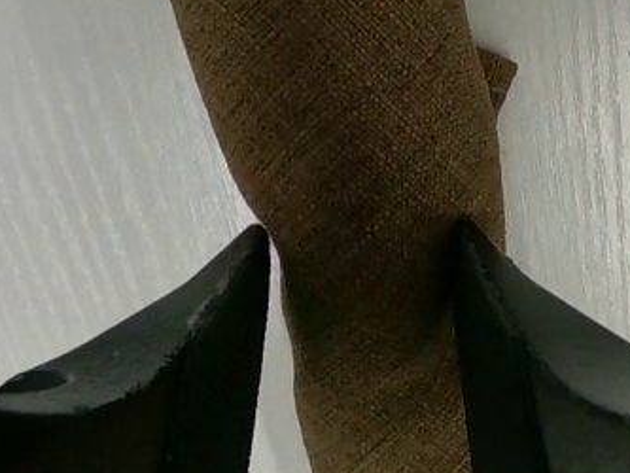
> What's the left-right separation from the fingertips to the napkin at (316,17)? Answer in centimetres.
left: 0.6cm
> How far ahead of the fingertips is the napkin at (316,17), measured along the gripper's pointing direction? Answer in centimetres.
approx. 1.5cm
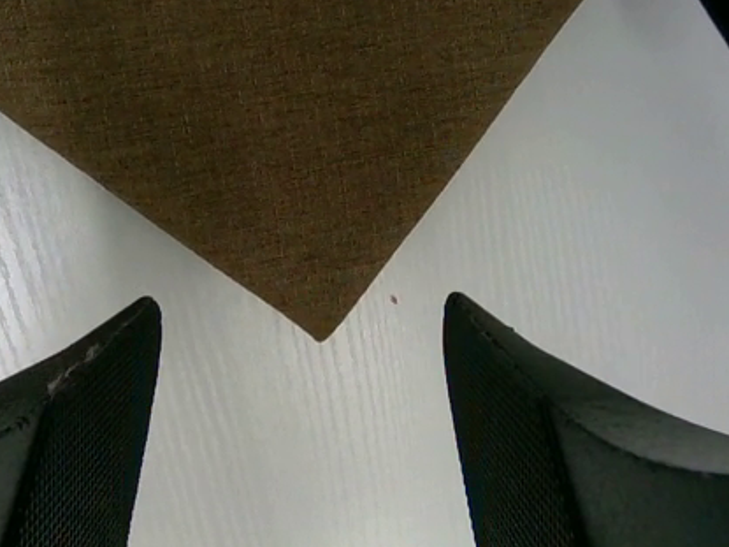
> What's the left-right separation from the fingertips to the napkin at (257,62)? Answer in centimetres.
left: 1.3cm
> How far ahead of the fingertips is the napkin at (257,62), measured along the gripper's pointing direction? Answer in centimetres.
approx. 10.2cm
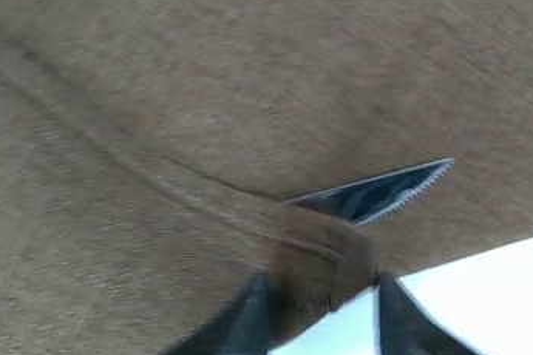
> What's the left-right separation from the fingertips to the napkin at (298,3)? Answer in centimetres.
left: 0.5cm
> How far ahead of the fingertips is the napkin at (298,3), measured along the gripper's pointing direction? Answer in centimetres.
approx. 6.2cm
